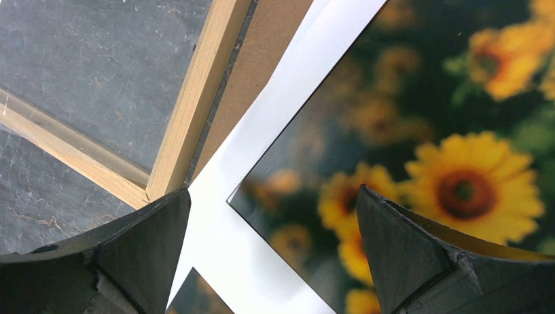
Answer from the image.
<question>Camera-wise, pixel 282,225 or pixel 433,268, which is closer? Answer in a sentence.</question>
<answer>Pixel 433,268 is in front.</answer>
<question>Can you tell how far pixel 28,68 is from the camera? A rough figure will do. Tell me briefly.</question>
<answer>About 25 cm from the camera.</answer>
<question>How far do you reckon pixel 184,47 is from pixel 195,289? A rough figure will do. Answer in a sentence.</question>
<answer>It comes to 16 cm.</answer>
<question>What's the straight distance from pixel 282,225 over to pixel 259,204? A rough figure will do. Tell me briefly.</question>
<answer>Roughly 2 cm in a straight line.</answer>
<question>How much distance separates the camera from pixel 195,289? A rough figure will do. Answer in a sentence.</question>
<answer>That's 19 cm.</answer>
